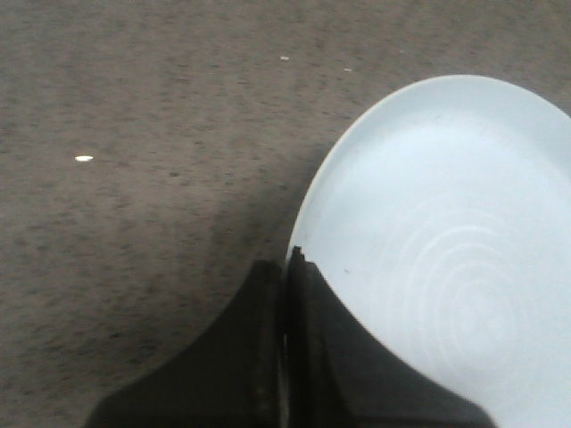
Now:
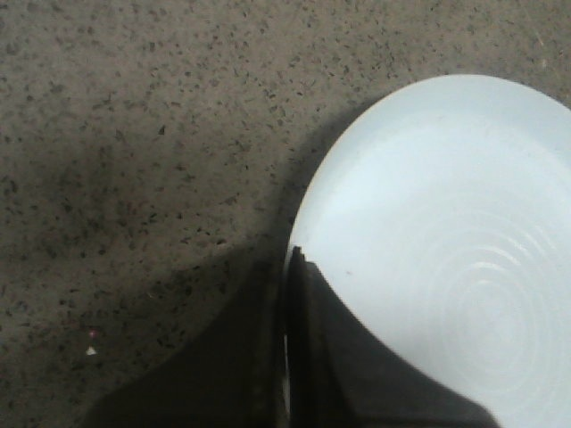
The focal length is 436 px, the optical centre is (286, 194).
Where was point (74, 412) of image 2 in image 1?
hidden
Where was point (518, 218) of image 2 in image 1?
out of view
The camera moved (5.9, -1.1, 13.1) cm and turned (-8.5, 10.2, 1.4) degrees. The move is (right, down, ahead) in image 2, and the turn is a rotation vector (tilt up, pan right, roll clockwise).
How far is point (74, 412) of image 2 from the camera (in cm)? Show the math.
In image 1: hidden, so can't triangulate
Depth ~ 11.3 cm
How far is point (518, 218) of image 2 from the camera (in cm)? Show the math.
In image 1: out of view, so can't triangulate
Depth ~ 18.7 cm
